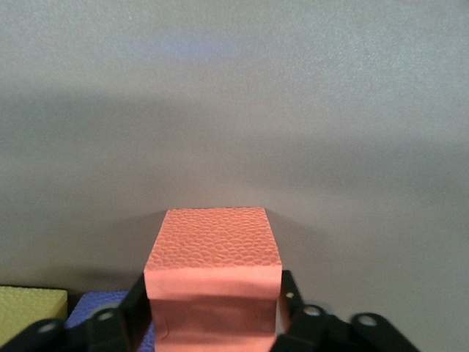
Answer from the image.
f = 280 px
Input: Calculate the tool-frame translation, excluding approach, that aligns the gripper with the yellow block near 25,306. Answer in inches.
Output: Left by 4.8 in, down by 0.9 in
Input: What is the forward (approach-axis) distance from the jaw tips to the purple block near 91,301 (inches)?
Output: 0.7 in
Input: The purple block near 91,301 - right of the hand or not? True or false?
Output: False
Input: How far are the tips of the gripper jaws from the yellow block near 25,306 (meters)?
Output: 0.126 m
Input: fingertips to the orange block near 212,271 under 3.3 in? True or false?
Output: True
